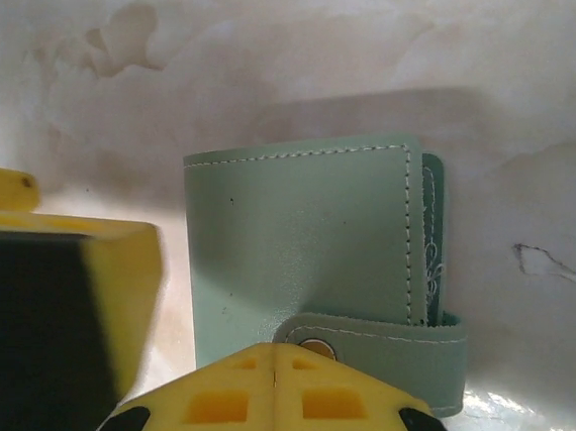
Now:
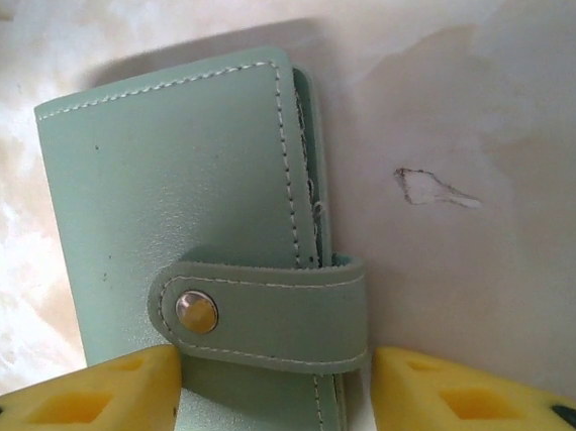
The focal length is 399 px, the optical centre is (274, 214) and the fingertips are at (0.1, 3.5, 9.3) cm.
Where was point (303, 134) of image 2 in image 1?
[426, 210]
